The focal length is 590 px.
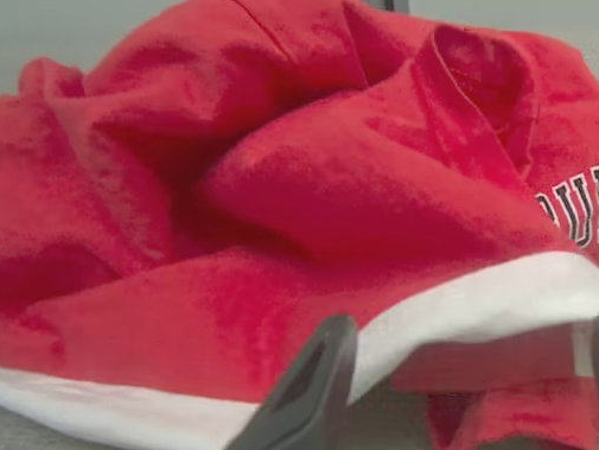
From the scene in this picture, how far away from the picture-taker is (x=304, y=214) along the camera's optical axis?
163 mm

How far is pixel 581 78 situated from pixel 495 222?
0.078 m

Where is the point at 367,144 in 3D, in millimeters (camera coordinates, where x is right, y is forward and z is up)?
(17, 149, 20)

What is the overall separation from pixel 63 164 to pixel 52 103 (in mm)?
17

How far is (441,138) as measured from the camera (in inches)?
6.05

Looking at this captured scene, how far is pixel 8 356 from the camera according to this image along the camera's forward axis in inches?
7.40

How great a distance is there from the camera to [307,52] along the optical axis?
0.180 m

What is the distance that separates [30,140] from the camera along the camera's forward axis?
7.77 inches

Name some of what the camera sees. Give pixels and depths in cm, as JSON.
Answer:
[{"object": "garment", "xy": [298, 184], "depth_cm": 15.7}]

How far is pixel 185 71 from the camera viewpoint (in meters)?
0.178

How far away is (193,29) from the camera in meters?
0.178

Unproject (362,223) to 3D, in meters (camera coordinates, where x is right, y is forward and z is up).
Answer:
(0.016, 0.153, 0.000)

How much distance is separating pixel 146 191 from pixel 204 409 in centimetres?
6.3

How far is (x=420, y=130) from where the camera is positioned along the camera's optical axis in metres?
0.153

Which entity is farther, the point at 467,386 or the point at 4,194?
the point at 4,194

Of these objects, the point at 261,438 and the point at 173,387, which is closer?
the point at 261,438

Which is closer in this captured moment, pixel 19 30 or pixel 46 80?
pixel 46 80

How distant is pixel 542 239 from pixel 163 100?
0.349 ft
